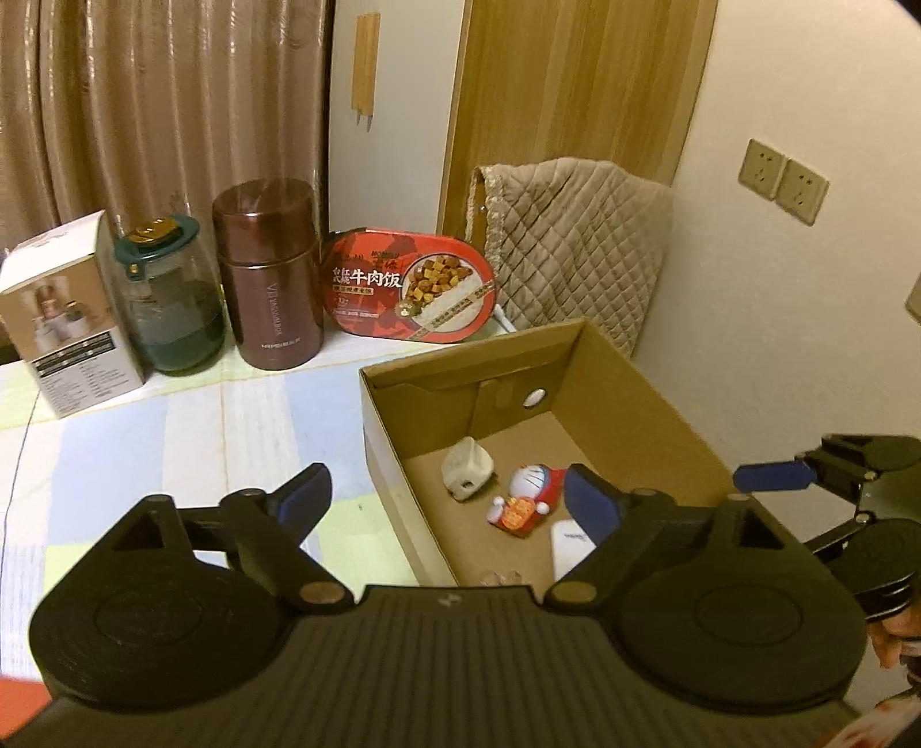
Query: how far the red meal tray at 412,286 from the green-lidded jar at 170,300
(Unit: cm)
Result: Around 27.2 cm
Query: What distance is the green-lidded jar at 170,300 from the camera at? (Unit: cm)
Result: Around 37.2 cm
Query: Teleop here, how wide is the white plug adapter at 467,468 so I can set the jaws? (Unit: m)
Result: Around 0.047 m
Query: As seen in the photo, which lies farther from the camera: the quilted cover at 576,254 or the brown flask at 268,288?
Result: The quilted cover
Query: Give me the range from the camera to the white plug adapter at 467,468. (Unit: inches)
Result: Around 13.7 in
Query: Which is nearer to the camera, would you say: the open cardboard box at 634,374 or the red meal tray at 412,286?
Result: The open cardboard box
